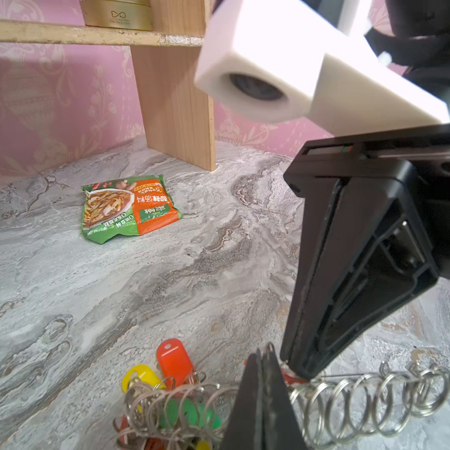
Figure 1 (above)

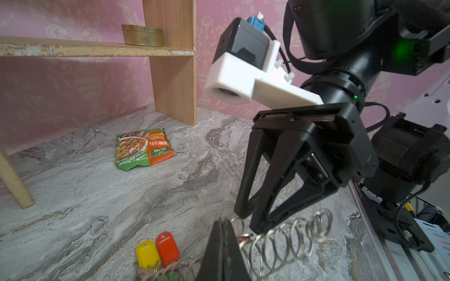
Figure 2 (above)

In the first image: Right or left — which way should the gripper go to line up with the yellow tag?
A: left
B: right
A: left

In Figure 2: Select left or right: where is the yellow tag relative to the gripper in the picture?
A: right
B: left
B: left

